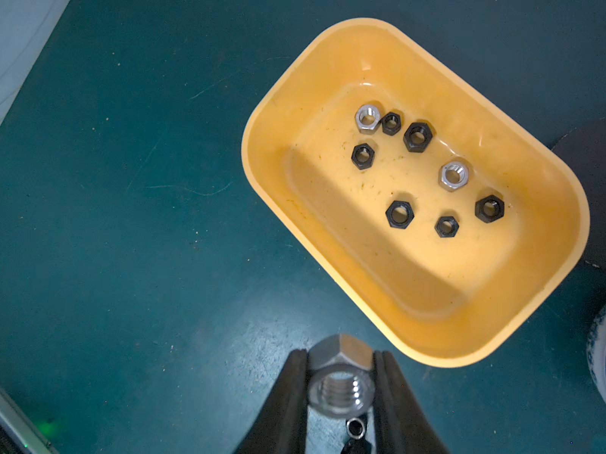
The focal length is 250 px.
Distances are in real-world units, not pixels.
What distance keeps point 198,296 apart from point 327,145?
20.7 centimetres

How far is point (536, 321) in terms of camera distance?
202 millimetres

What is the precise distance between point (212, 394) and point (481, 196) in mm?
325

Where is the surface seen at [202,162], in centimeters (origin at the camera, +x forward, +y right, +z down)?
(31.1, -11.4, -7.0)

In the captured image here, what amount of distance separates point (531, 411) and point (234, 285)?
29.3cm

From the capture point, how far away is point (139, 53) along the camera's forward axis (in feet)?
1.157

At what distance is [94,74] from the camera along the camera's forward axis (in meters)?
0.369

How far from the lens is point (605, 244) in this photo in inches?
6.87

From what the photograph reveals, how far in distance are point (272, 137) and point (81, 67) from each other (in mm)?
324

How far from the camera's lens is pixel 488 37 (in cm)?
23.5

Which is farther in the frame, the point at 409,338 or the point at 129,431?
the point at 129,431

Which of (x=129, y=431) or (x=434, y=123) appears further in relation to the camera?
(x=129, y=431)

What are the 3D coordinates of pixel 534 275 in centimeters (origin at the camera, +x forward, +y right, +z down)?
(17.1, 17.3, 3.4)

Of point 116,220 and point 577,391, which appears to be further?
point 116,220

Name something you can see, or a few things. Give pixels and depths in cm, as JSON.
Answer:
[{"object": "box", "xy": [545, 188], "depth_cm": 17.3}, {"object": "silver nut", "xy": [341, 387], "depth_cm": 8.7}]

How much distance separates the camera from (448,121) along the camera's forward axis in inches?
8.34

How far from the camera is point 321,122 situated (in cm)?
26.2

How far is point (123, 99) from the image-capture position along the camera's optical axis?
0.352 metres
